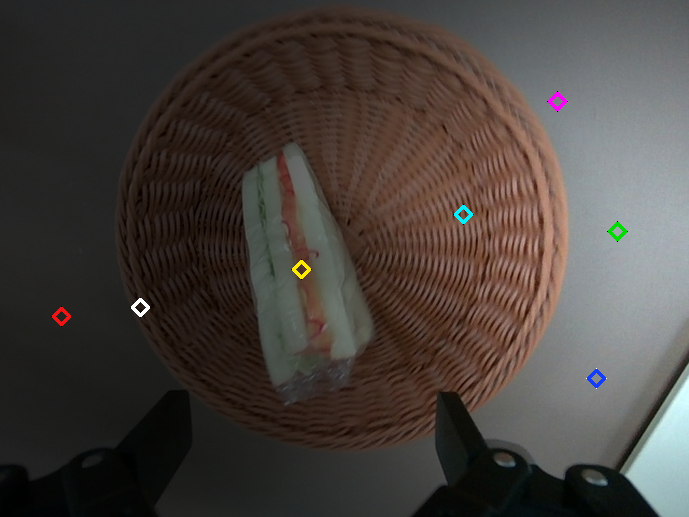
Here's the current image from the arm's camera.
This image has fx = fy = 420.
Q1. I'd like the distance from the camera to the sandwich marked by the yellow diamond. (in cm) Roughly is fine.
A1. 23 cm

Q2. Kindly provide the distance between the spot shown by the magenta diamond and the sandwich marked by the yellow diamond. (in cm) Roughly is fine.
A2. 22 cm

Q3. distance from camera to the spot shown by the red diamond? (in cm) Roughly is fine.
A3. 35 cm

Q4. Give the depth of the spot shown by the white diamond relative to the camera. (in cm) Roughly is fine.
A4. 29 cm

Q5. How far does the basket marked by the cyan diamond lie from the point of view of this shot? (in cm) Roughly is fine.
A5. 30 cm

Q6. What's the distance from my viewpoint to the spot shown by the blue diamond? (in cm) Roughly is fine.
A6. 34 cm

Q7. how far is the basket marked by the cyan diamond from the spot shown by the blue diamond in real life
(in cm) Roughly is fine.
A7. 19 cm

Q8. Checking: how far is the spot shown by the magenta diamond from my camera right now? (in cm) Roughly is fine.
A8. 29 cm

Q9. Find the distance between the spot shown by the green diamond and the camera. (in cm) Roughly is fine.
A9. 31 cm

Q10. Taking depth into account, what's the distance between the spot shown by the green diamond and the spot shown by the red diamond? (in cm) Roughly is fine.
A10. 45 cm

